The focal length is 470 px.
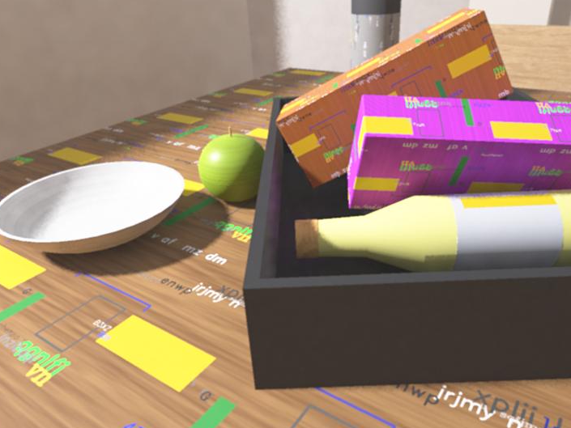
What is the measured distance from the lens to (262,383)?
27.9cm

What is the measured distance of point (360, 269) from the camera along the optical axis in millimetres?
381

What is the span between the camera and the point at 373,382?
0.910 ft

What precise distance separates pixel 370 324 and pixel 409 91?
0.232 m

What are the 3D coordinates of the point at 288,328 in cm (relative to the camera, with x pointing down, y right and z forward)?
(6.3, 0.2, 25.9)

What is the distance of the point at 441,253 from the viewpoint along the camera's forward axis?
338mm

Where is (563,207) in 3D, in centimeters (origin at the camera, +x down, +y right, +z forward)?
(-0.5, 20.1, 33.6)

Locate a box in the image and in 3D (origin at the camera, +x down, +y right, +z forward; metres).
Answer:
(398, 70), at (-0.122, 0.096, 0.401)

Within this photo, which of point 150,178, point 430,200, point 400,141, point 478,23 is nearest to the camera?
point 400,141

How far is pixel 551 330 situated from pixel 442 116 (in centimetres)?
16.1

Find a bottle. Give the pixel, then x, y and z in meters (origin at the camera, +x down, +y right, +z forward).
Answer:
(474, 231), at (0.013, 0.135, 0.334)

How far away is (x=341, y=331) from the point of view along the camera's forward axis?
0.259 meters

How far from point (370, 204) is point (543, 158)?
13.2 centimetres

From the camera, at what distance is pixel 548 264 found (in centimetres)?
34.5

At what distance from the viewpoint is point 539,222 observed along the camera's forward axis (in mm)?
333

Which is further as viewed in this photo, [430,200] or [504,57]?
[504,57]

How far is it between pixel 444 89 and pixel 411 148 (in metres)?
0.102

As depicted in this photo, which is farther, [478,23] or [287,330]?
[478,23]

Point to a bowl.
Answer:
[89, 207]

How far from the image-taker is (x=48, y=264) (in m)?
0.422
